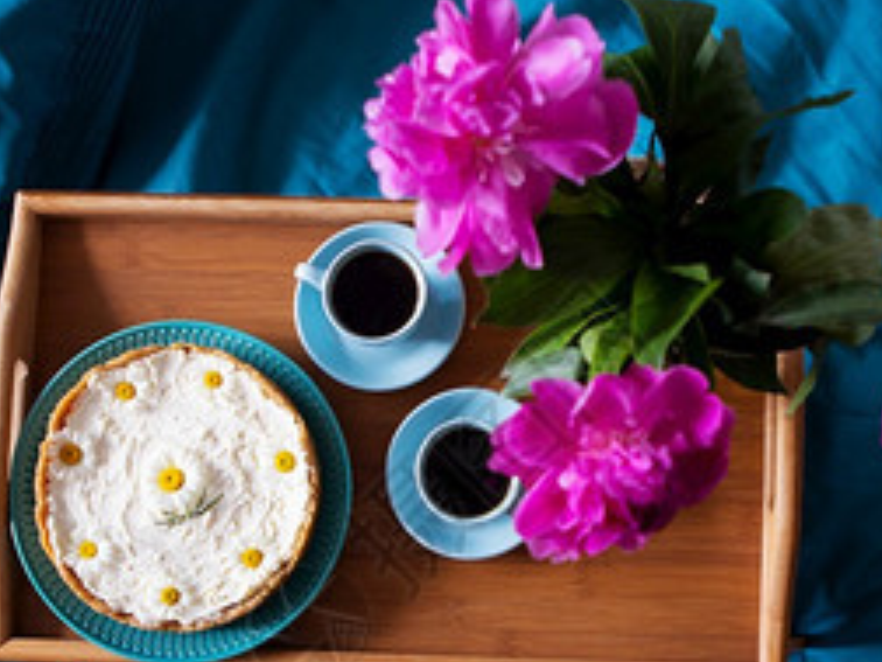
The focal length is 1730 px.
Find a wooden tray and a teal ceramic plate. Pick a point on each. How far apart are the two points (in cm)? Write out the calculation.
Wooden tray: pixel (379, 565), depth: about 113.7 cm
Teal ceramic plate: pixel (281, 597), depth: about 111.8 cm
Offset across the image: about 6.5 cm
Depth offset = 113.7 - 111.8 = 1.9 cm
Total distance = sqrt(offset across the image^2 + depth offset^2) = sqrt(6.5^2 + 1.9^2) = 6.8 cm
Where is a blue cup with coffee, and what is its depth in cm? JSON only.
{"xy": [369, 292], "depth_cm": 112.7}
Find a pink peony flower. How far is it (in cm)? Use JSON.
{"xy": [495, 127], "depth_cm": 82.1}
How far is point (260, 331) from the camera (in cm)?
116.2
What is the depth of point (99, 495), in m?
1.116
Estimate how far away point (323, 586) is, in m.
1.135
